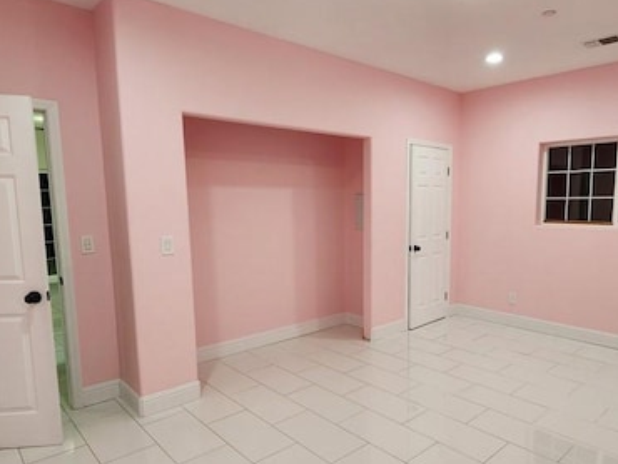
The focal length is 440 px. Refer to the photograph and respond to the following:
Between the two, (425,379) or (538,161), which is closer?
(425,379)

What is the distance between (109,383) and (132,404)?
0.34m

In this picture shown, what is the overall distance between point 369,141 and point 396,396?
8.05ft

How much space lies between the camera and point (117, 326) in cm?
351

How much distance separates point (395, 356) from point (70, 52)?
350 centimetres

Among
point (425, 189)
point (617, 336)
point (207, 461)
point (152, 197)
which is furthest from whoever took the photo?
point (425, 189)

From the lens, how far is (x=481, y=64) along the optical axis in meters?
4.16

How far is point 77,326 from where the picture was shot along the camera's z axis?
11.2 feet

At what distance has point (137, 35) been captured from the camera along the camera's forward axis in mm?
3114

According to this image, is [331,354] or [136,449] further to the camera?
[331,354]

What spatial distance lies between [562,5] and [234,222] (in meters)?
3.24

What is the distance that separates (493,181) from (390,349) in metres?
2.35

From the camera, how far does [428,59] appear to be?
4100 millimetres

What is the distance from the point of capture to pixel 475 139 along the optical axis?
5.19 m

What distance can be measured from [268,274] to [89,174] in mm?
1915

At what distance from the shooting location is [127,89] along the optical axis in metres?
3.09

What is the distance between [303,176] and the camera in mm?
4914

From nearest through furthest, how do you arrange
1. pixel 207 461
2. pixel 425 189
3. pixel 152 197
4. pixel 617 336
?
pixel 207 461, pixel 152 197, pixel 617 336, pixel 425 189

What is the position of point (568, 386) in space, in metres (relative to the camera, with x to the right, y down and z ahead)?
(2.10, 1.25, 3.22)

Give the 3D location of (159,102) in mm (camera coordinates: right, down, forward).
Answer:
(-960, -851, 3204)

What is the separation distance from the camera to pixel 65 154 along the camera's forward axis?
10.9 ft

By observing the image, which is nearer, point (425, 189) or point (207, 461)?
point (207, 461)

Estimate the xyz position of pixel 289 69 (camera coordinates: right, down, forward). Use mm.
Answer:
(-117, -1322, 3780)
